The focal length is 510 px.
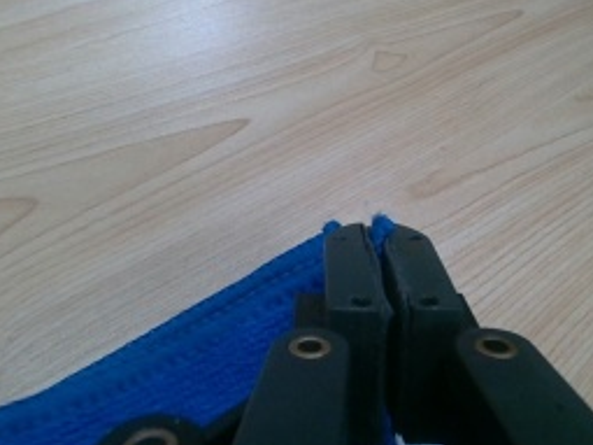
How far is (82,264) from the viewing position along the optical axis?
0.459 feet

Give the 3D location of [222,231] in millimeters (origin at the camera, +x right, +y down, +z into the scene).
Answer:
(-22, 3, 154)

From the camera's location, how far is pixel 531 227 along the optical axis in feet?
0.604

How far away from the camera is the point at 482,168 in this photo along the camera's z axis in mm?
194

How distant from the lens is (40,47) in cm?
17.7

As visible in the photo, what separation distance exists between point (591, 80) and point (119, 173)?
226mm

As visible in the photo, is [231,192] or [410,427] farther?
[231,192]

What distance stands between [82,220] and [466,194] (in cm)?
13.0

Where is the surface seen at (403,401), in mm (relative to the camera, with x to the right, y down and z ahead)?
(17, 29, 80)

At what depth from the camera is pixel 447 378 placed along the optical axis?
74 mm

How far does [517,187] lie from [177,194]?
0.419 ft

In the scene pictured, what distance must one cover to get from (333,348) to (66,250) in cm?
9.8

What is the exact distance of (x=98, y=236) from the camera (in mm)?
145

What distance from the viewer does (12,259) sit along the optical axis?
5.36 inches

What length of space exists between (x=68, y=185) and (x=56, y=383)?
0.060 meters

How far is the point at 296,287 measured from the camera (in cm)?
13.9

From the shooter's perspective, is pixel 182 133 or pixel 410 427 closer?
pixel 410 427

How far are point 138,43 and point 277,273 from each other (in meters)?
0.105

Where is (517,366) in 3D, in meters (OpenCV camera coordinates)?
(0.029, 0.019, 0.064)

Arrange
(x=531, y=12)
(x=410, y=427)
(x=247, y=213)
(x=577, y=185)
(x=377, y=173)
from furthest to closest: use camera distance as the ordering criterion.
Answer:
(x=531, y=12), (x=577, y=185), (x=377, y=173), (x=247, y=213), (x=410, y=427)

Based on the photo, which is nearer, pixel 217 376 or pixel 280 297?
pixel 217 376

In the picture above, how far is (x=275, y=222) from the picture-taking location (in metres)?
0.160

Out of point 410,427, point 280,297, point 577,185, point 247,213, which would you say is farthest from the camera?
point 577,185
